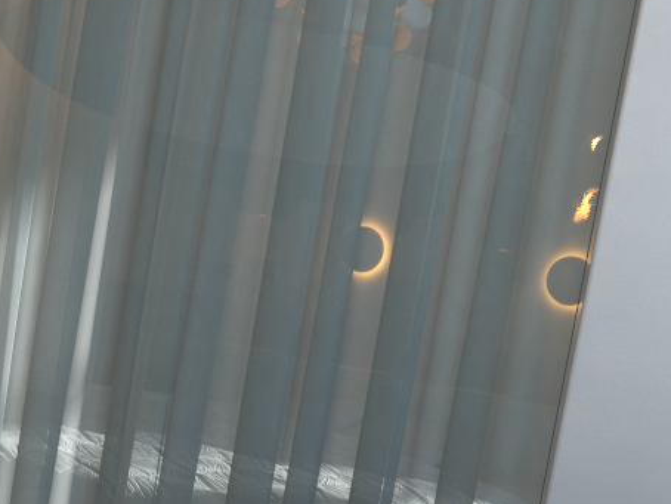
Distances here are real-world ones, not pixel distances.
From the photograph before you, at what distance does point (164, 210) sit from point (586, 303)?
85cm

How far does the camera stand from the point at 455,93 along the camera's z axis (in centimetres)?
232

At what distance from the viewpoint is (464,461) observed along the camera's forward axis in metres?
2.24

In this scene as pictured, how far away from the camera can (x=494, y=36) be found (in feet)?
7.55

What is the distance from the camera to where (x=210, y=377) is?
8.15ft

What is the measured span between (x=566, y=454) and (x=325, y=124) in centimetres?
74

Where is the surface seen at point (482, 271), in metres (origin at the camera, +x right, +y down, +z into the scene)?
(0.25, 0.03, 2.26)

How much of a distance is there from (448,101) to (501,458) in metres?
0.62

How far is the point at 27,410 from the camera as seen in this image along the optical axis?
8.76 ft

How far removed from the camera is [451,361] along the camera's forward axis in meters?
2.27

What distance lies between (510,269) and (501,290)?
4 centimetres

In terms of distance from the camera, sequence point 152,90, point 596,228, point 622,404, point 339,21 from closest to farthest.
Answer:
point 622,404 → point 596,228 → point 339,21 → point 152,90

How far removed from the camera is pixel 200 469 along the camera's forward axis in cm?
247

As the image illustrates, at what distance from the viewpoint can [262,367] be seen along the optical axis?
2.44m

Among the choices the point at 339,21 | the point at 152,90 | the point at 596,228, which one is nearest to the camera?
the point at 596,228

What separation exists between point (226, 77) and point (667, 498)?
1.13m

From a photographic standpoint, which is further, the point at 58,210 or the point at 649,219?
the point at 58,210

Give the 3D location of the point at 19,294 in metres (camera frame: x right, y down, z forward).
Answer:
(-0.65, 0.09, 2.70)

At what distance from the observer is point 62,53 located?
2707mm

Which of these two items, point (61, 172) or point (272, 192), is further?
point (61, 172)

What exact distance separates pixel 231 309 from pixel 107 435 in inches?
14.8

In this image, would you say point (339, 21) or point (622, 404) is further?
point (339, 21)

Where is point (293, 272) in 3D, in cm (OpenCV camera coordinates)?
(-8, 4, 243)
